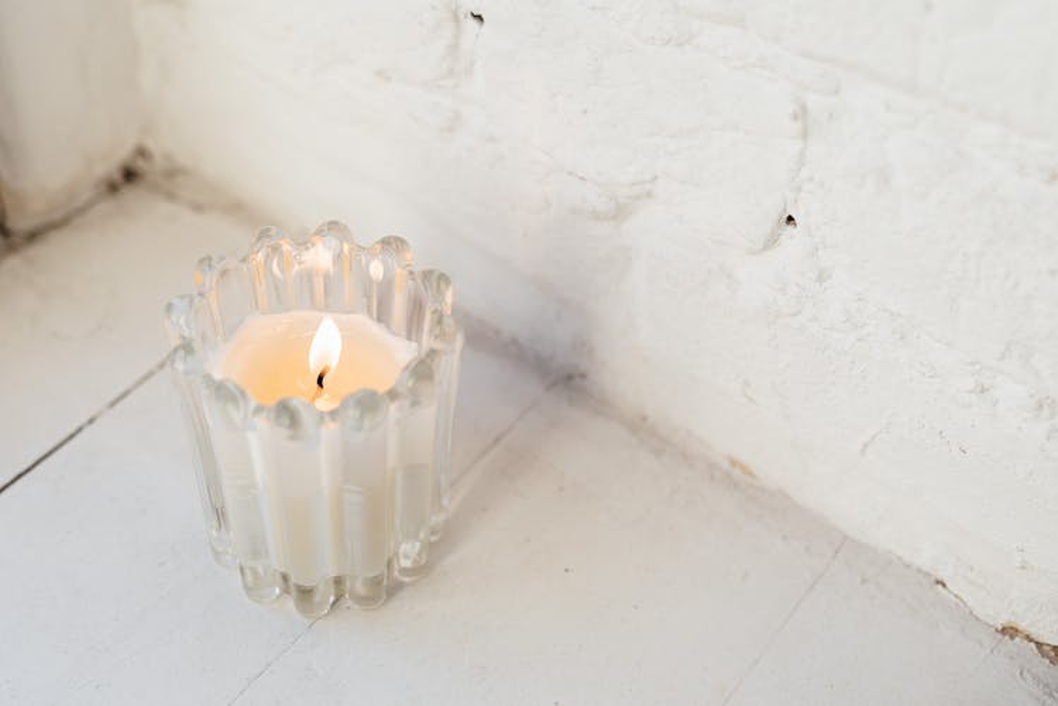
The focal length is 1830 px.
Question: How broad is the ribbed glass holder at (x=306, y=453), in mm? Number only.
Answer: 66

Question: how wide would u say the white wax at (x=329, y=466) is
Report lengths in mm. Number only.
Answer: 43

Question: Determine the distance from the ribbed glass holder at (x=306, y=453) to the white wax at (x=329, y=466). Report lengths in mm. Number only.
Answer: 7

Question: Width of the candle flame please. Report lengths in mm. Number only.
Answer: 8

